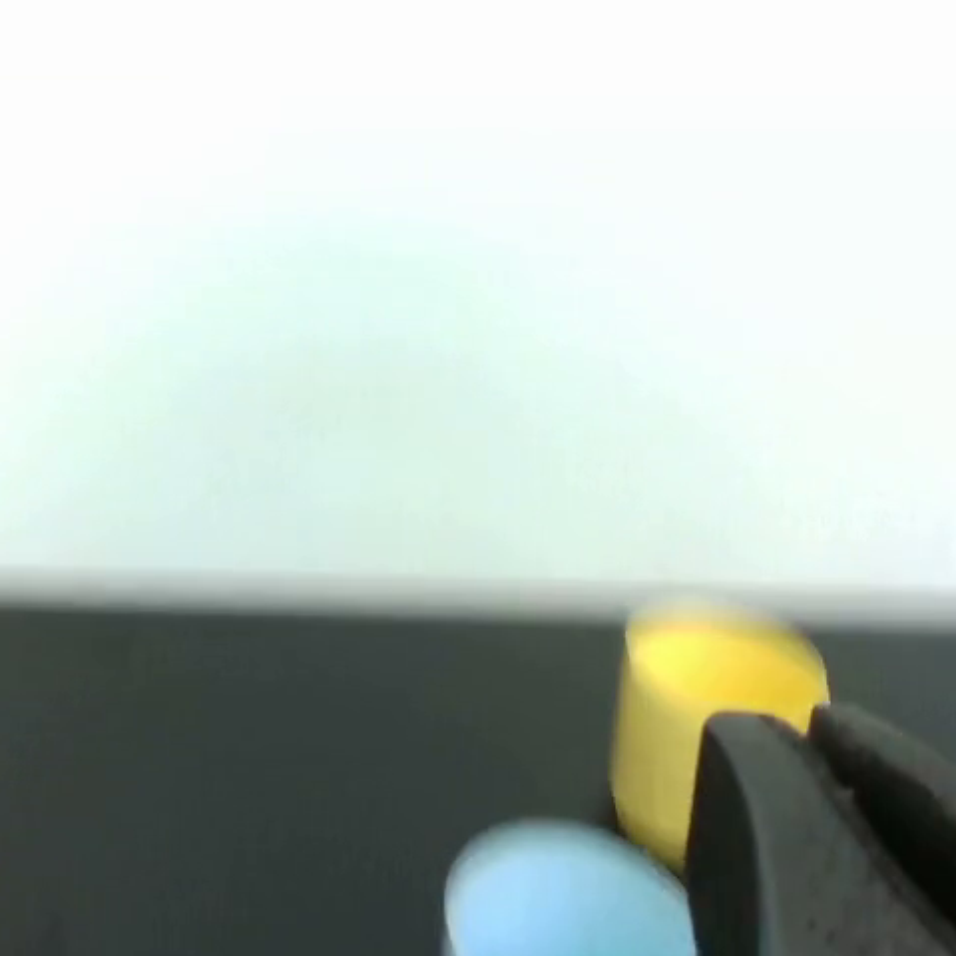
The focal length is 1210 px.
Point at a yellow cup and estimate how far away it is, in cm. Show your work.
Pixel: (698, 662)
Opposite edges: (612, 791), (766, 620)
Apparent size = sqrt((766 - 612)^2 + (791 - 620)^2) = 230 px
Physical size ≈ 9.9 cm
Depth = focal length * physical size / apparent size = 1210 * 9.9 / 230 = 52.1 cm
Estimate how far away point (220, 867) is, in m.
0.482
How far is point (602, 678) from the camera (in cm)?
62.3
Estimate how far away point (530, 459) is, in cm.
65.6
